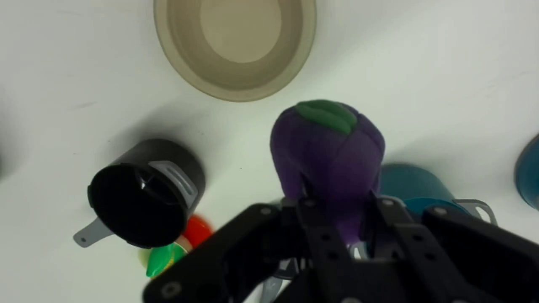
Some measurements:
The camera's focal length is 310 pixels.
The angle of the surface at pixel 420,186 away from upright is 1°.
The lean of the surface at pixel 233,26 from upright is 90°.
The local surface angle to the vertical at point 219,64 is 38°.
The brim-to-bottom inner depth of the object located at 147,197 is 0.075 m.
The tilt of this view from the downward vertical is 26°.
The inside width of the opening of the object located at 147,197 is 0.106 m.
